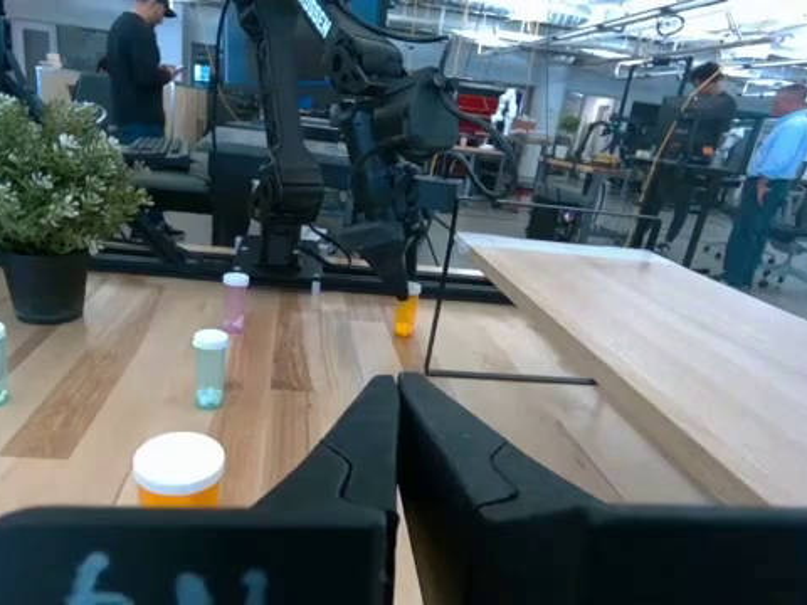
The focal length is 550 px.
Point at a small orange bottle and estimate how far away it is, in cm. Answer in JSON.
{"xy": [179, 461], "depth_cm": 27.3}
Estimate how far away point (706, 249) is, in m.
3.91
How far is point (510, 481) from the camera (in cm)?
6.3
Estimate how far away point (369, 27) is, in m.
0.59
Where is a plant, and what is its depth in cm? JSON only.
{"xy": [37, 192], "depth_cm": 47.5}
